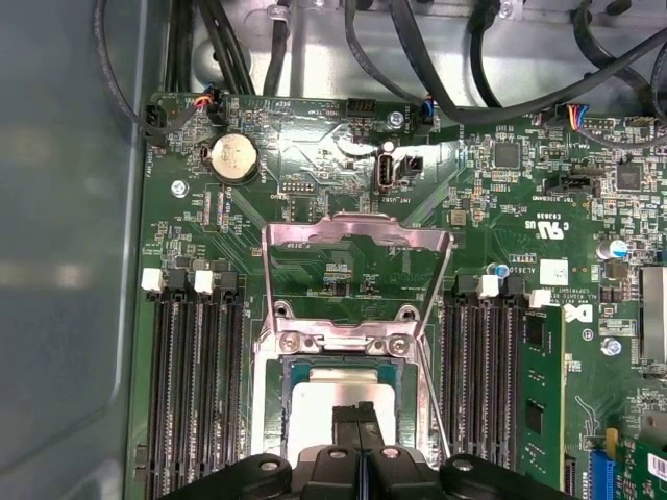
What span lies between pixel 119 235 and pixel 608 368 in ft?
0.719

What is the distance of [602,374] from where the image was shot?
184 mm

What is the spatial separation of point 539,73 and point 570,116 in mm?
47

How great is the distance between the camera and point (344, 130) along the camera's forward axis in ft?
0.610

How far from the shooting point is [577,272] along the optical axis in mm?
186

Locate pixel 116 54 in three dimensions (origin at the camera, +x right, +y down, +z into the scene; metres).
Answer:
(-0.083, -0.077, 0.158)

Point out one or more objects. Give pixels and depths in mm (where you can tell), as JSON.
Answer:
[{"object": "green memory module", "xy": [542, 386], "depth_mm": 161}, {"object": "cpu cover", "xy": [354, 232]}]

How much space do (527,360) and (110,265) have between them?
173mm

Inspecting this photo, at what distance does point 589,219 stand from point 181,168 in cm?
18.6

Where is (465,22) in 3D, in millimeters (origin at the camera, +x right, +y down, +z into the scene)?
(67, -116, 205)

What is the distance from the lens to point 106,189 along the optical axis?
0.511 feet

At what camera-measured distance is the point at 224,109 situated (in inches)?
7.12

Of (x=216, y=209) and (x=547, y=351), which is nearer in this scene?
(x=547, y=351)

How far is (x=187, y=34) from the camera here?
0.201 metres

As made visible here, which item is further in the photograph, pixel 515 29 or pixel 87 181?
pixel 515 29

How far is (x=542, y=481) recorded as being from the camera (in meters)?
0.157

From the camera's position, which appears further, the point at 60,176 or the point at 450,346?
the point at 450,346

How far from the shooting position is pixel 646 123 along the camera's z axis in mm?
192
